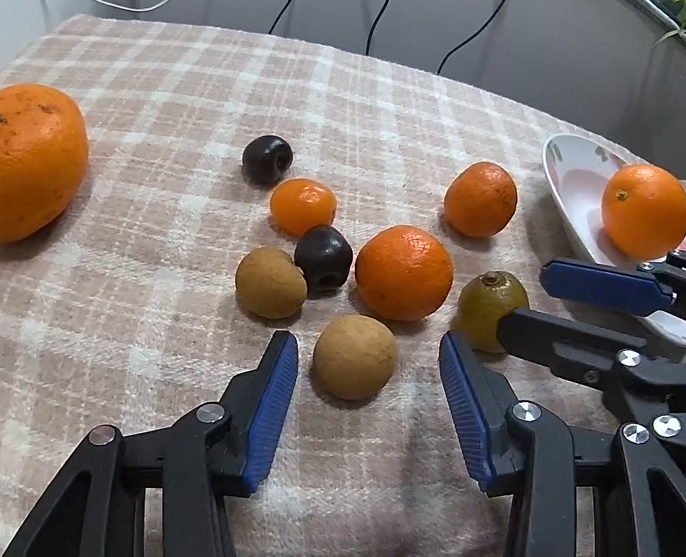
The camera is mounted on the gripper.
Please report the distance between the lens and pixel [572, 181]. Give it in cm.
23
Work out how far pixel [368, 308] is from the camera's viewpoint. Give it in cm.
15
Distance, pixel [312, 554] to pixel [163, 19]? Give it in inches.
22
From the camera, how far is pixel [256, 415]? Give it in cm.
8
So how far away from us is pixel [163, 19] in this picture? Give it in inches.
15
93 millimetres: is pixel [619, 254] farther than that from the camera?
yep
